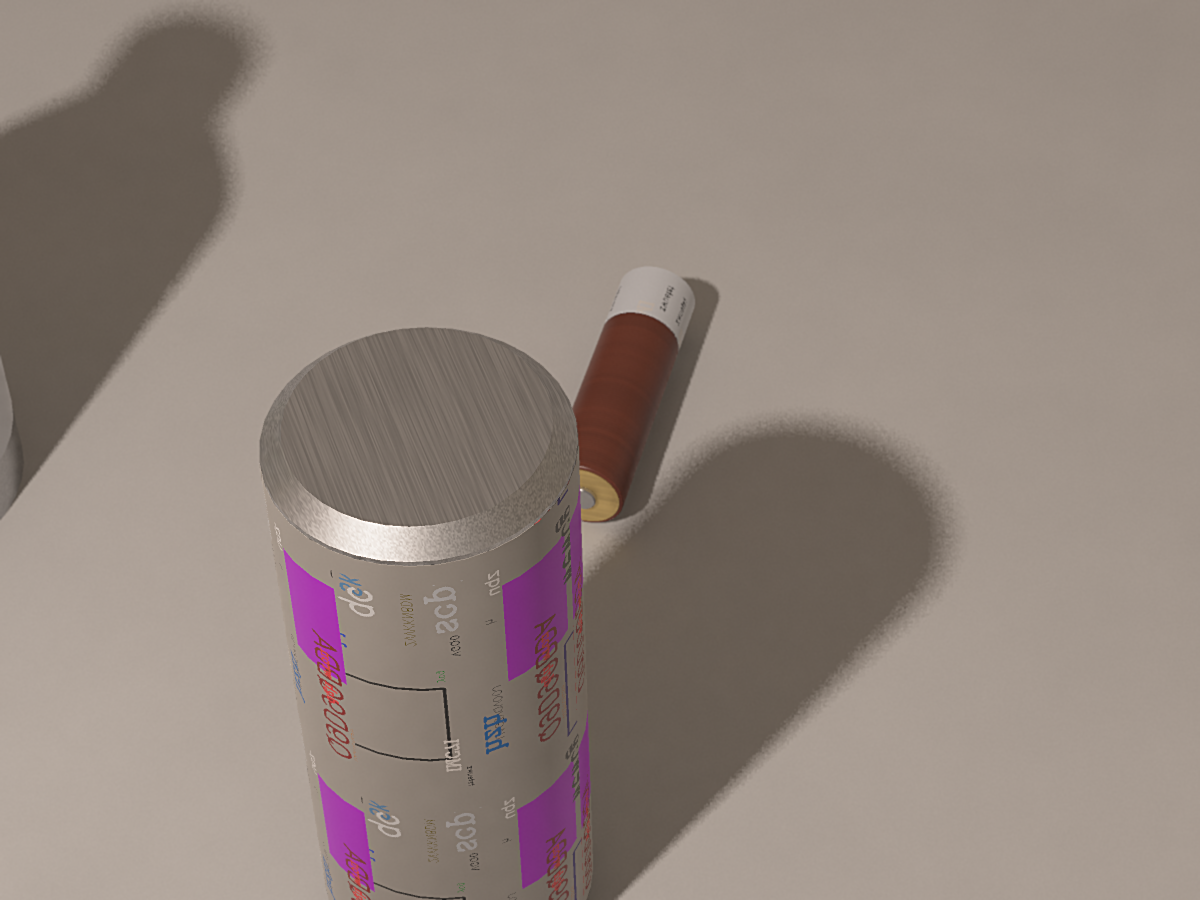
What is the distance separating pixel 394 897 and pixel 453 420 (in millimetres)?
107

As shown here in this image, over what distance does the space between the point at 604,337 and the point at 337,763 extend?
0.562ft

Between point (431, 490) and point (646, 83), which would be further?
point (646, 83)

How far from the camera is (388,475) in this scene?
465 millimetres

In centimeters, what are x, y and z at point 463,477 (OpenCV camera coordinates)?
(-2.2, 0.4, 46.4)

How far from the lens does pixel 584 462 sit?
622 millimetres

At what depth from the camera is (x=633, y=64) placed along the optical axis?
74.1 centimetres

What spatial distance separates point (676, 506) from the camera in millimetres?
638

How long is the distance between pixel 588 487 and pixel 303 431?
0.161m

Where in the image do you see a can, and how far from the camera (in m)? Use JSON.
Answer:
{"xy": [435, 616], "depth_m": 0.468}

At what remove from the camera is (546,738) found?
0.507m

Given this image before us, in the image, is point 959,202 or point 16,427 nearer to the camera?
point 16,427

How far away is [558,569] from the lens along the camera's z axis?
0.479 m

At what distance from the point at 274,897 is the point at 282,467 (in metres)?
0.134

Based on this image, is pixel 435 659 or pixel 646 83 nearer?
pixel 435 659

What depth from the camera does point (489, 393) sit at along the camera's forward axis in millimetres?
477

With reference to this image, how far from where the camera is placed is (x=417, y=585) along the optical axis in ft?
1.516

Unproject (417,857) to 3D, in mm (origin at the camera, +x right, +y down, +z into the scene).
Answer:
(-33, 74, 519)
